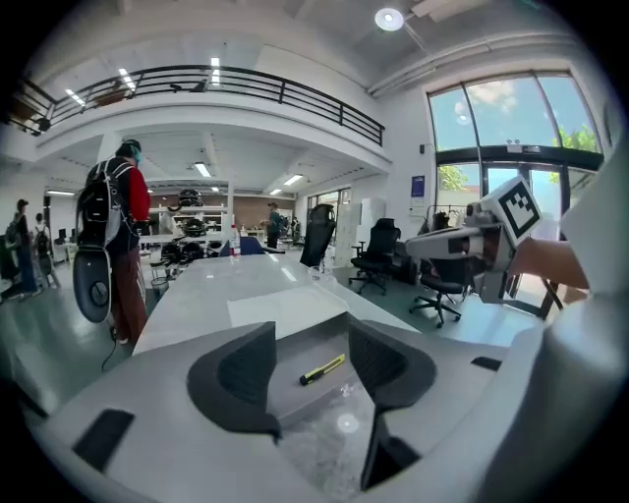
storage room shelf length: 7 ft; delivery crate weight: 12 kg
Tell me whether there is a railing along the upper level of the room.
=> Yes, a dark railing runs along the upper level.
Please tell me the depth of the spot at pixel 380,256 as seen from the camera.
=> 224 centimetres.
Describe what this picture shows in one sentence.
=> A gripper is held over a pale table with a yellow and black box cutter on it, in a large open workspace with office chairs, tall windows and several people in the background.
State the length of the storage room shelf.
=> 7 ft
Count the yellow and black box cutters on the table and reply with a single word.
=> One
